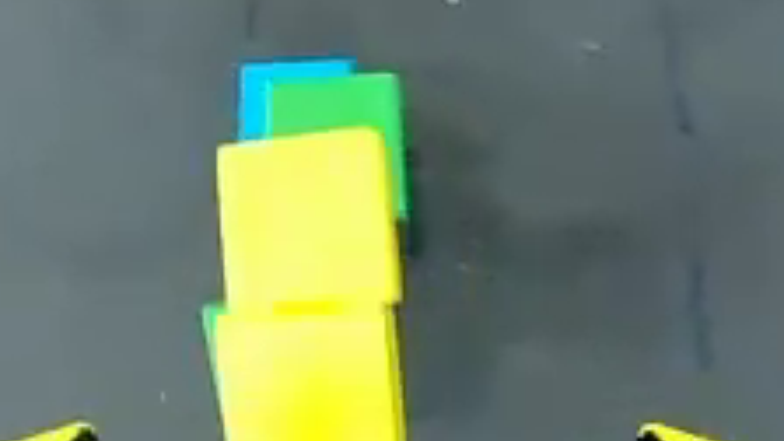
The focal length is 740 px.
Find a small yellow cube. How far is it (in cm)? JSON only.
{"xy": [306, 204], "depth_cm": 12.9}
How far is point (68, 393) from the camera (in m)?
0.22
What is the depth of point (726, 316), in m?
0.20
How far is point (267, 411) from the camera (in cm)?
12.5
